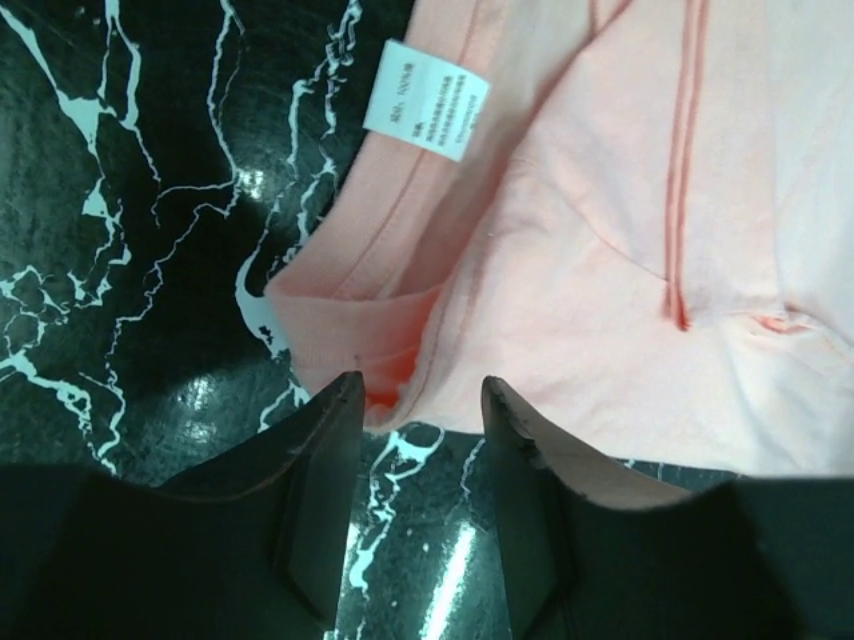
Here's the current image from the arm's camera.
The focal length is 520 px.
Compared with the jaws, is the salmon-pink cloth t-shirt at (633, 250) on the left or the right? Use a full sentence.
To line up with the salmon-pink cloth t-shirt at (633, 250), the gripper must shift right.
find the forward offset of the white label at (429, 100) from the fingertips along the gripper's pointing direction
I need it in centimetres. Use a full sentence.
The axial distance from the jaws to the white label at (429, 100) is 7.0 centimetres.
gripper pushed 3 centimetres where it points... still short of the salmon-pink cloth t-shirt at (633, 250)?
Yes.
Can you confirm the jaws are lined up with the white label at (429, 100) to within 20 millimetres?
No.
